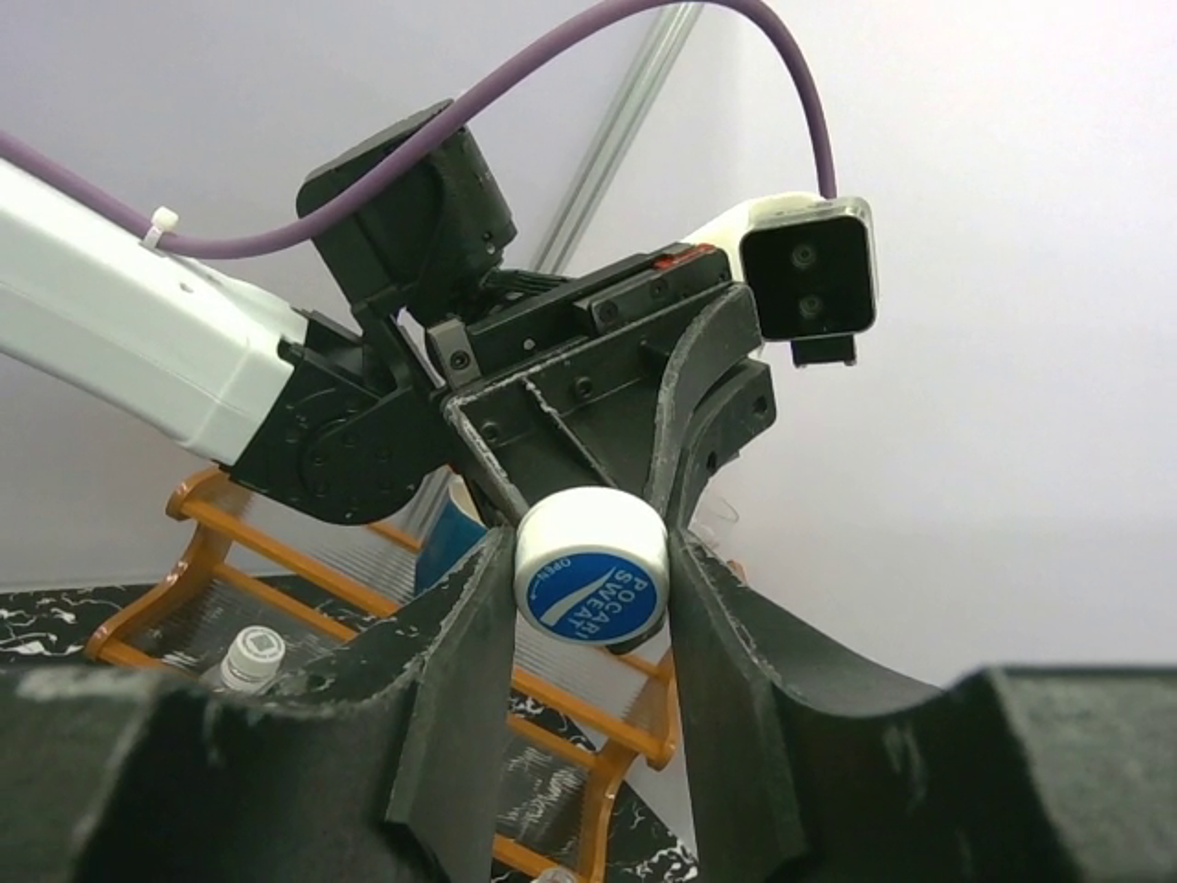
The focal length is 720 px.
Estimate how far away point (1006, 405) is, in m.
0.643
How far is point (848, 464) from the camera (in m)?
0.719
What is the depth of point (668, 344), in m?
0.213
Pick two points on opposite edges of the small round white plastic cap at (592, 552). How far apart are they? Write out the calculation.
Physical size ≈ 3.1 cm
Edges: (592, 488), (592, 644)
Apparent size = 644 - 488 = 156 px
